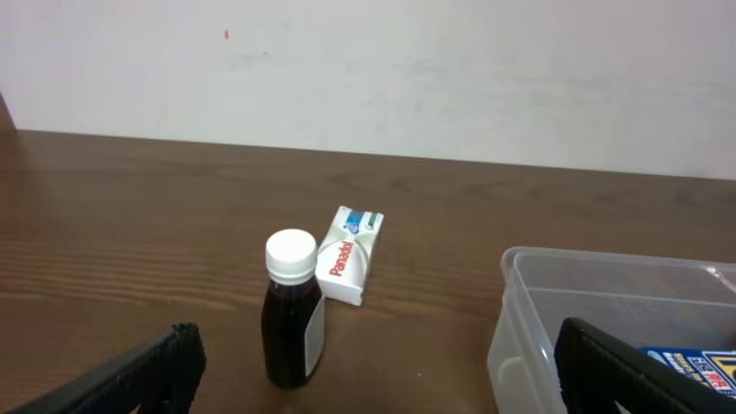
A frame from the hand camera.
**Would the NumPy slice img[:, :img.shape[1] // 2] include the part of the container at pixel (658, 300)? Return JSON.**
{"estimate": "no"}

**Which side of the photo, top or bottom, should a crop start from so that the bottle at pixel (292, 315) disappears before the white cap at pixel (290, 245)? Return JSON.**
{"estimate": "bottom"}

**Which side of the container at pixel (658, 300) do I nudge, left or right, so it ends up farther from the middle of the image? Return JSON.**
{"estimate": "left"}

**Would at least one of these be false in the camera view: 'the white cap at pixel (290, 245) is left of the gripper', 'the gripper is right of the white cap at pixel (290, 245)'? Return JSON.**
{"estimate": "no"}

